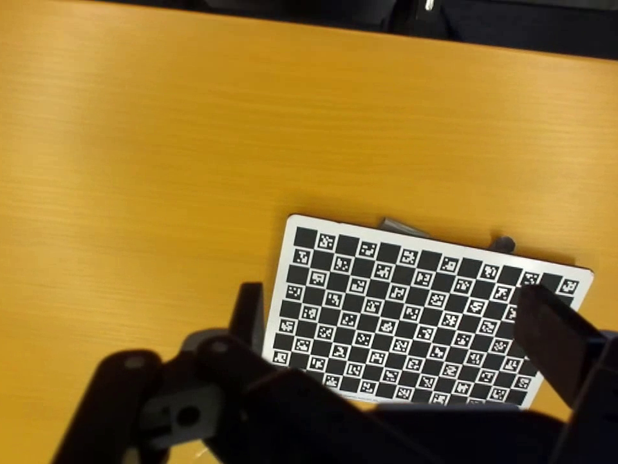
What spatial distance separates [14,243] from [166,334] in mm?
174

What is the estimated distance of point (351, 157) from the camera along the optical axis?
43.7 centimetres

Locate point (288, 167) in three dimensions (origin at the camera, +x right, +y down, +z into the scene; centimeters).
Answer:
(-1.9, -6.0, 44.0)

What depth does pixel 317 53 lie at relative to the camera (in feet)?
1.33

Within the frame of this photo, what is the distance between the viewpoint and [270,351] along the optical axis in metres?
0.49

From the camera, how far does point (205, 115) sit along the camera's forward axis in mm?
423

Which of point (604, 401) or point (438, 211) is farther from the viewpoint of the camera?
point (438, 211)

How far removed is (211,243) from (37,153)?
179mm

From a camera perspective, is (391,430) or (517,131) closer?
(391,430)

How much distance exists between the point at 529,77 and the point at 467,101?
5.5 cm

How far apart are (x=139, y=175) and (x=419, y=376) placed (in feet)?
1.16

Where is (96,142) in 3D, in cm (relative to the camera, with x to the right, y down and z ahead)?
(-19.4, -8.2, 43.1)

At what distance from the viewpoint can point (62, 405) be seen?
528mm

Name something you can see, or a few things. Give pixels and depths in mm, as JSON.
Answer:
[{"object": "black-and-white patterned board", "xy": [397, 309], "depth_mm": 474}]

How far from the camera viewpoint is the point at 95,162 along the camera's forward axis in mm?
437

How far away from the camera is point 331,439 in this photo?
0.08 meters

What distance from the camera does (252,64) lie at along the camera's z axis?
0.41m
